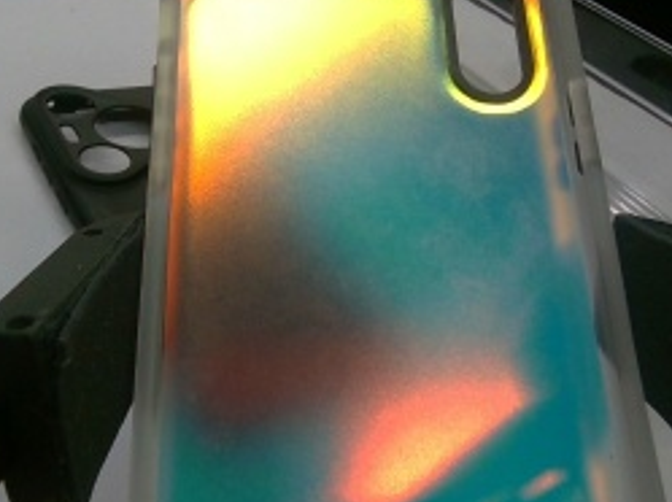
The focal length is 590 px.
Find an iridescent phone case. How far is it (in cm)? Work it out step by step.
Position in the image: (392, 408)
Edge pixels: (147, 241), (611, 241)
Span in the image = 611 − 147 = 464 px
Physical span ≈ 6.8 cm
Distance from the camera = focal length × physical span / span in the image = 590 × 6.8 / 464 = 8.6 cm
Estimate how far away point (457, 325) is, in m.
0.082
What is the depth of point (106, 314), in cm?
7.7
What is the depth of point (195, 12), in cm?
9.3
